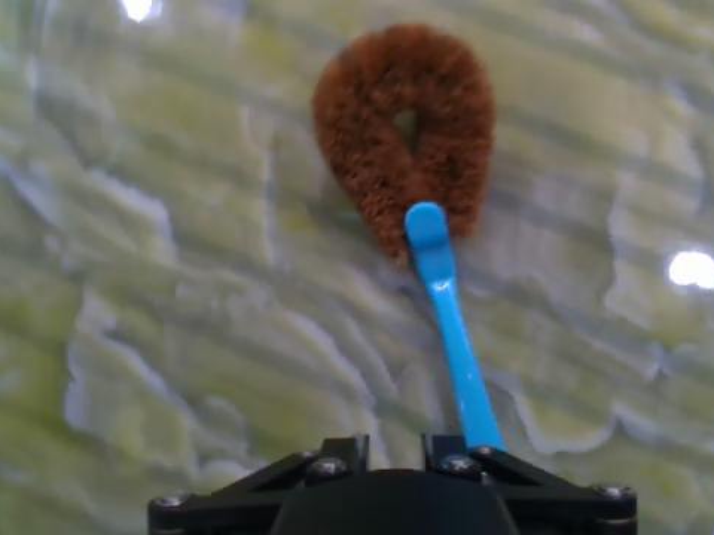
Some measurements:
The spot at x=592, y=272 is how far from the camera? Measure in m.
~0.32 m
What is the depth value of the handle at pixel x=449, y=327? Measure in m.
~0.32 m
Quick one: depth of the spot at x=152, y=92? Measure in m.
~0.35 m
In this picture, how far from the camera is the spot at x=323, y=433? Measure in m.
~0.35 m
How long would a straight line from the spot at x=152, y=92 to the spot at x=583, y=88 be? Measure in m.
~0.21 m
The spot at x=662, y=354 — depth? Measure in m.
~0.32 m
